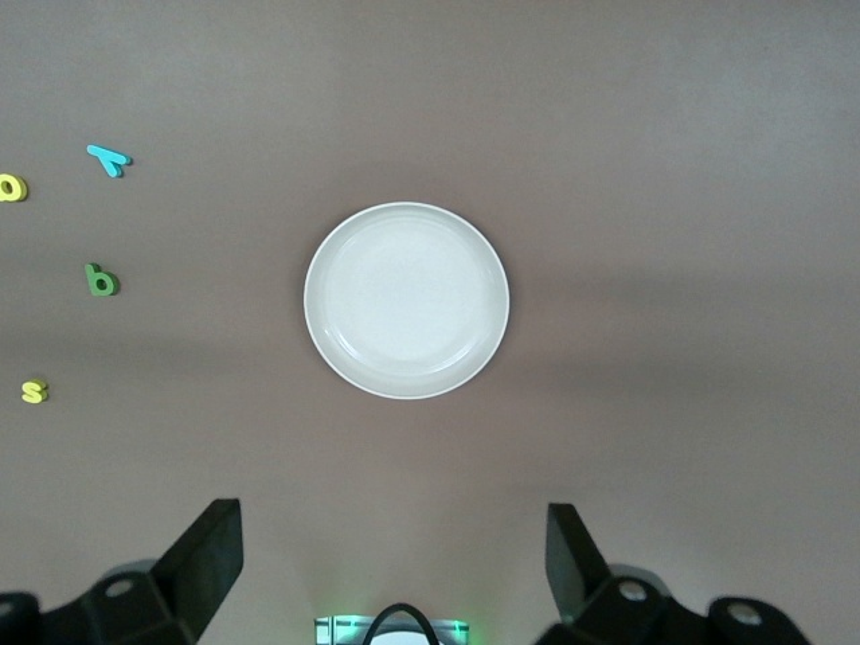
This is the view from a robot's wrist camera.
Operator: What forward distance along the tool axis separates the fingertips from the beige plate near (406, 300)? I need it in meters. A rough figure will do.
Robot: 0.36
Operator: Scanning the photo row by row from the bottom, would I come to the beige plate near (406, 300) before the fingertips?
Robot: no
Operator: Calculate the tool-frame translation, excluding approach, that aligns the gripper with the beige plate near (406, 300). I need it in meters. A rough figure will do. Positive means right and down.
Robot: -0.01, -0.04
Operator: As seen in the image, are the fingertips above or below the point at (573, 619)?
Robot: above
